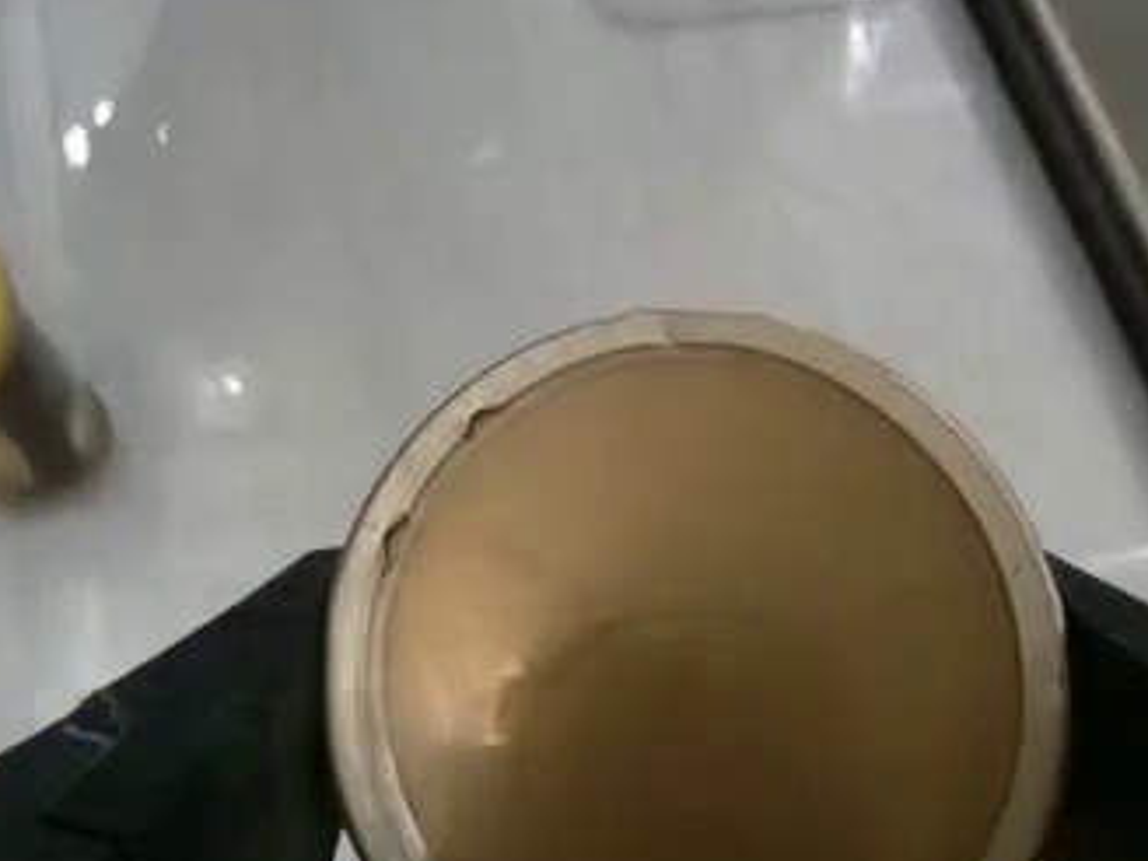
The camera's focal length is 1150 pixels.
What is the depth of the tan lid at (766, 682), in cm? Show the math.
Real size ≈ 5.7 cm
Edges: (330, 682), (1065, 682)
Size in pixels = 1065 - 330 = 735 px
Distance = focal length × real size / size in pixels = 1150 × 5.7 / 735 = 8.9 cm
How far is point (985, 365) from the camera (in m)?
0.431
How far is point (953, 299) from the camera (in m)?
0.441
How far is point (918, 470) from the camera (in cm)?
9.1
